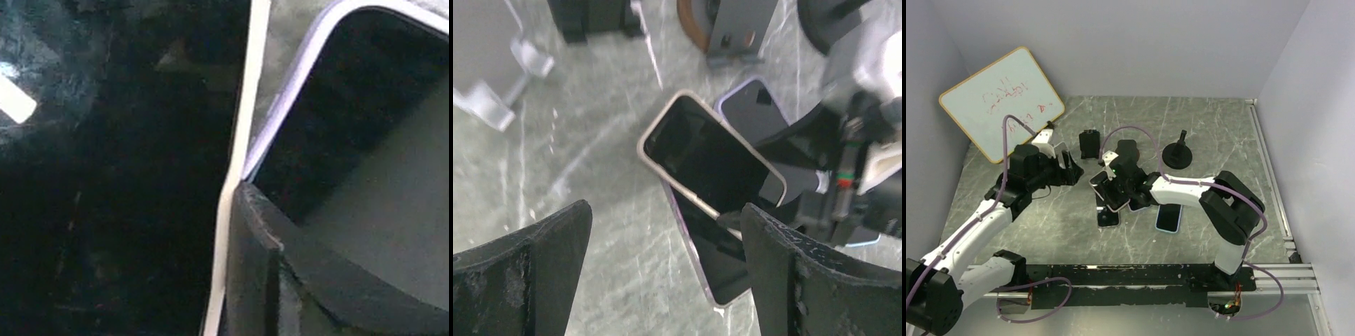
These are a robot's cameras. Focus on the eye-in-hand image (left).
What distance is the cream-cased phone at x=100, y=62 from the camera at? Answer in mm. roughly 132 millimeters
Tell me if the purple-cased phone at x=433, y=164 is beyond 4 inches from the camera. yes
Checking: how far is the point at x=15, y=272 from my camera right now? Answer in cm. roughly 14.2 centimeters
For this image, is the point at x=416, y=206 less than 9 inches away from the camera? yes
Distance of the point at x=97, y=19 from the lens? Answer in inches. roughly 5.1 inches
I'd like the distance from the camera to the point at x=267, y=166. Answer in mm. roughly 159 millimeters
